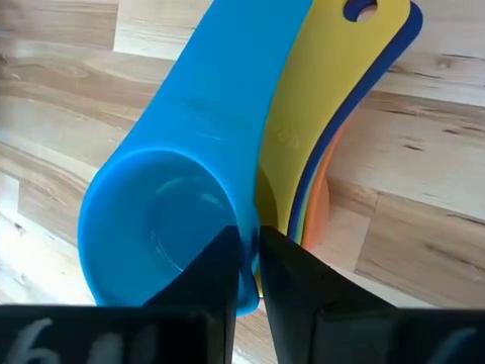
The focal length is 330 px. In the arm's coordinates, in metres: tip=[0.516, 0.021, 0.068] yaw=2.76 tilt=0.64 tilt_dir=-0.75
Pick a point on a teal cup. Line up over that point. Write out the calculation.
Teal cup: at (170, 202)
Going straight down, the gripper lands at: (318, 208)
Offset right in the image ≈ -0.033 m
Offset up in the image ≈ 0.010 m
Image right, in the arm's axes = (cos(yaw), sin(yaw)) = (cos(2.76), sin(2.76)) = (-0.928, 0.372)
Image up, in the arm's axes = (-sin(yaw), cos(yaw)) = (-0.372, -0.928)
Move = offset right × image right + offset up × image up = -0.033 × (-0.928, 0.372) + 0.010 × (-0.372, -0.928) = (0.027, -0.022) m
Target = tip + move = (0.516, 0.021) + (0.027, -0.022) = (0.543, -0.001) m
Distance to move = √(0.027² + (-0.022)²) = 0.035 m
Already lined up (within 0.02 m)? 0.035 ≥ 0.02, so no
